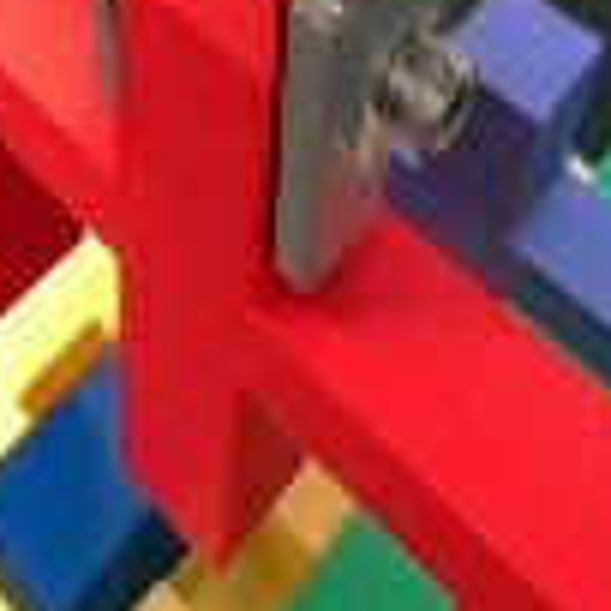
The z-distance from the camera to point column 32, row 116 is 17 centimetres.
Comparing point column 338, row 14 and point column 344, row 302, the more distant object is point column 344, row 302.
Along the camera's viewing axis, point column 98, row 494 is 23 centimetres out.
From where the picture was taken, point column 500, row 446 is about 14 centimetres away.
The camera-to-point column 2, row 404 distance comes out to 27 centimetres.
